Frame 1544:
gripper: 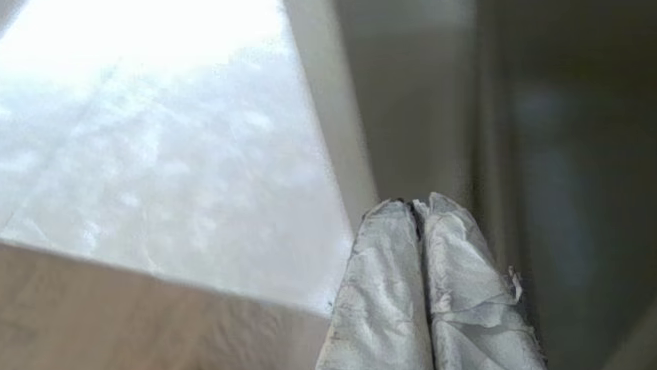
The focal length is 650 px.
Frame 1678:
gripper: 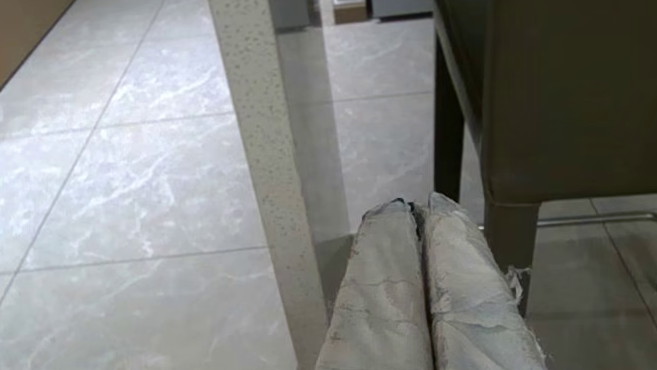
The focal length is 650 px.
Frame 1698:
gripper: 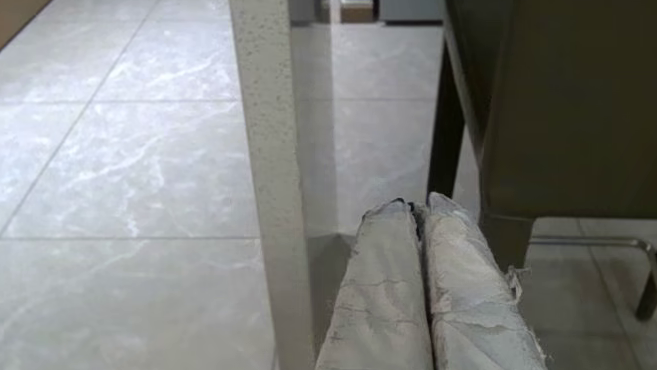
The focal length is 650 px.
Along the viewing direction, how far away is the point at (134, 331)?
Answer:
Approximately 116.1 centimetres.
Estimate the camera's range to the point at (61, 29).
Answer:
Close to 235.0 centimetres.
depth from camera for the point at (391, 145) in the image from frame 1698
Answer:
Maybe 165.5 centimetres.
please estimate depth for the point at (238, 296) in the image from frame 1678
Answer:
Its depth is about 126.1 centimetres.
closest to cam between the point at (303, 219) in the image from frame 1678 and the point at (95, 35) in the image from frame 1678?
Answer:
The point at (303, 219) in the image from frame 1678 is nearer.
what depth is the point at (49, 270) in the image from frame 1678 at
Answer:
Its depth is about 139.7 centimetres.
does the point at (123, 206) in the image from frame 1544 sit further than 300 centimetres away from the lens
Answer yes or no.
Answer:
No.
